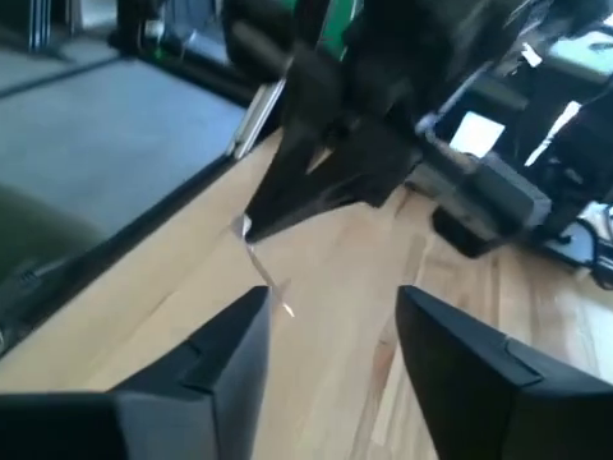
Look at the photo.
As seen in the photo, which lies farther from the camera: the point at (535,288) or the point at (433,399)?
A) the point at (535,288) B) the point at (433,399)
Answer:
A
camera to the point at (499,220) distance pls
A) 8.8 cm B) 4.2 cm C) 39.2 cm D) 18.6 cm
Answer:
D
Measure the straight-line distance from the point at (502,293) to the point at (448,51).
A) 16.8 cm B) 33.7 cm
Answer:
B
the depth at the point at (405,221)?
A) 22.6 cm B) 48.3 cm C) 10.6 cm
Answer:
B
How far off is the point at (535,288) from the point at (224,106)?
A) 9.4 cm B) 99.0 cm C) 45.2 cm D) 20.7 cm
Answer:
C
